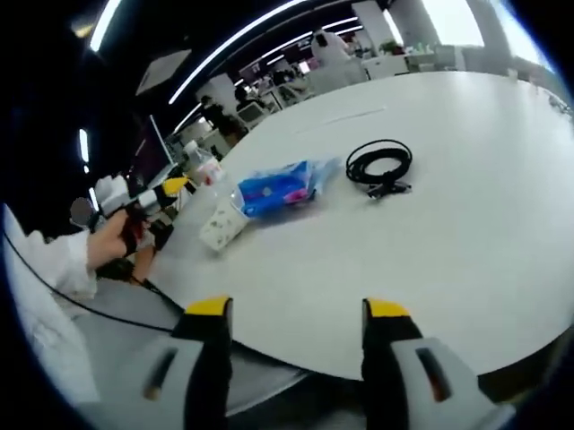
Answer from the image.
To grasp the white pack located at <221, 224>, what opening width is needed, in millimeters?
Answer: Just about 53 mm.
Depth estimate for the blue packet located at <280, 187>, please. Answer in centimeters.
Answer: Estimated at 31.0 cm.
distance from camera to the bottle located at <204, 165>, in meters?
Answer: 0.385 m or so.
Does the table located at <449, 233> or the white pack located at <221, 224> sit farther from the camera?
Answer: The white pack, I'd say.
